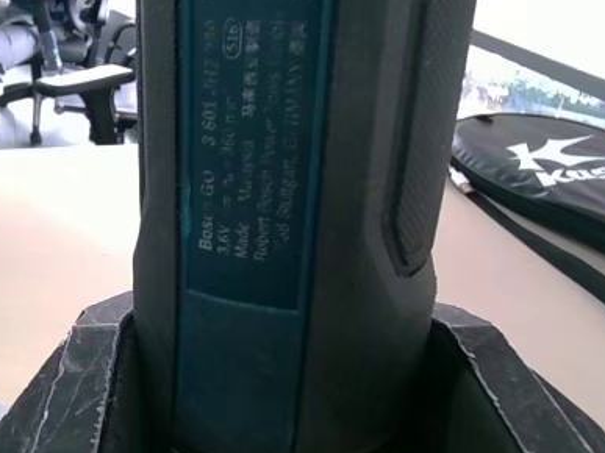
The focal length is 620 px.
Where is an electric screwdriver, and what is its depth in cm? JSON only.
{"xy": [311, 11], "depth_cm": 5.6}
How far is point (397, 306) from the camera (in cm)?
6.7
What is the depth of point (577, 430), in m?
0.06
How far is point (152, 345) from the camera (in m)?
0.07
